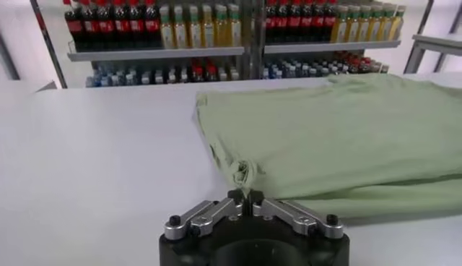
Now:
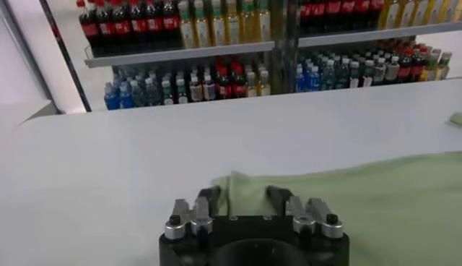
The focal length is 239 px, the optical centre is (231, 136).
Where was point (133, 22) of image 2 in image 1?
[116, 21]
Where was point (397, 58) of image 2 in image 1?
[347, 67]
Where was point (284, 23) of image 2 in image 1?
[252, 32]
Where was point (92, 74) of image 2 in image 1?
[74, 68]
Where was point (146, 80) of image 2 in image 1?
[127, 76]
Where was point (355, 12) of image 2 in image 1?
[312, 27]
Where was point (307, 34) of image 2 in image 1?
[272, 43]
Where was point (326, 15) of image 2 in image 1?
[288, 28]
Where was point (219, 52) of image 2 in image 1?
[196, 54]
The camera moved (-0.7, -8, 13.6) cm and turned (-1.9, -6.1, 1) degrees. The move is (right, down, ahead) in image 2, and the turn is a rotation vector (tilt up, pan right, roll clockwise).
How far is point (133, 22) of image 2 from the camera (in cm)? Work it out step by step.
Match in image 1: (116, 21)
Lens distortion: small
Corrected for the turn = (116, 21) rotated by (1.9, 6.1, -1) degrees = (142, 18)
Disparity in x = 142 - 133 = 9 px, too small to triangulate
Estimated depth ≈ 106.3 cm
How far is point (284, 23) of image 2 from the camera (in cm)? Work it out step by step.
Match in image 1: (252, 32)
Lens distortion: small
Corrected for the turn = (252, 32) rotated by (1.9, 6.1, -1) degrees = (277, 20)
Disparity in x = 277 - 284 = -7 px, too small to triangulate
Estimated depth ≈ 103.9 cm
